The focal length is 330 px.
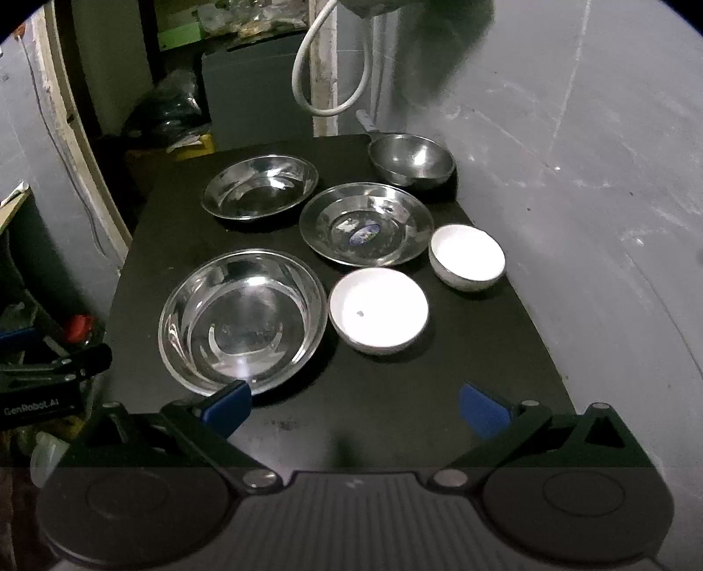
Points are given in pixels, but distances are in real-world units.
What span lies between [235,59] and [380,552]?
122.1cm

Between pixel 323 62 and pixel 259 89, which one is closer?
pixel 323 62

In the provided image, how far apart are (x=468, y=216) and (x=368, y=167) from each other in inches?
7.02

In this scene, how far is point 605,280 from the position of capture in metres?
0.214

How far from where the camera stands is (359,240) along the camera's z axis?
38.2 centimetres

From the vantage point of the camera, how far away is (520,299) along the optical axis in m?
0.341

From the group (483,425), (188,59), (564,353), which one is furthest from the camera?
(188,59)

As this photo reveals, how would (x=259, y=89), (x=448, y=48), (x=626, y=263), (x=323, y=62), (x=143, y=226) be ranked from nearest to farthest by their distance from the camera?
(x=626, y=263), (x=448, y=48), (x=143, y=226), (x=323, y=62), (x=259, y=89)

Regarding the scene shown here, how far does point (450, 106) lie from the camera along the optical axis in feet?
1.285

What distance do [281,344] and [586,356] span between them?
11.06 inches

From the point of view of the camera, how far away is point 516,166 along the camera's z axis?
0.300 meters

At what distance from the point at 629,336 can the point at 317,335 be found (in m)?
0.262

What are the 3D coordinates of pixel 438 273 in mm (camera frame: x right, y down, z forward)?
(83, -32, 331)

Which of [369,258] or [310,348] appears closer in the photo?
[310,348]

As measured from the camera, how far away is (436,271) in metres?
0.330

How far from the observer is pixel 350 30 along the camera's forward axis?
21.86 inches

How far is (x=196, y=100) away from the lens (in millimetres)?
1252

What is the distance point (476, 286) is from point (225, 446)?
0.295 m

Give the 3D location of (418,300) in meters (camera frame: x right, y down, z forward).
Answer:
(0.055, -0.004, 0.292)

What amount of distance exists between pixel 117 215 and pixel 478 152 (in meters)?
1.037

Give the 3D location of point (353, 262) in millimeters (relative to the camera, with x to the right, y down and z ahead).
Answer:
(-4, -44, 341)

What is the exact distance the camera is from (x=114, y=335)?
11.20 inches

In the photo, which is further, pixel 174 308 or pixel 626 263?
pixel 174 308
